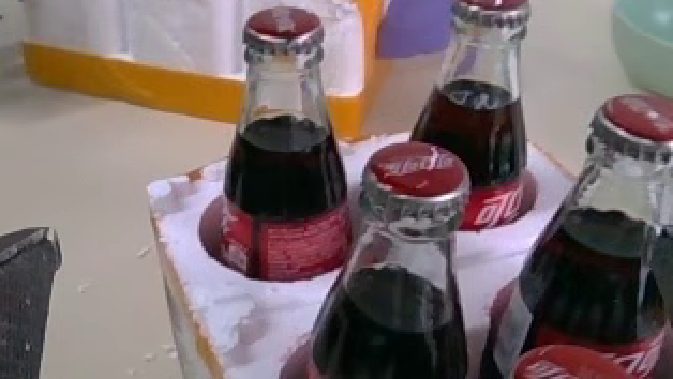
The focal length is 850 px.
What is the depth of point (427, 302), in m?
0.23
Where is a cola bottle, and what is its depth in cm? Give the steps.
Position in the image: (286, 213)
Edge pixels: (285, 7), (285, 279)
Apparent size = 279 - 7 = 272 px
Real size ≈ 10.0 cm
Depth = focal length · real size / apparent size = 850 · 10.0 / 272 = 31.2 cm
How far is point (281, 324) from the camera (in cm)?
29.6
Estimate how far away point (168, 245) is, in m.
0.33
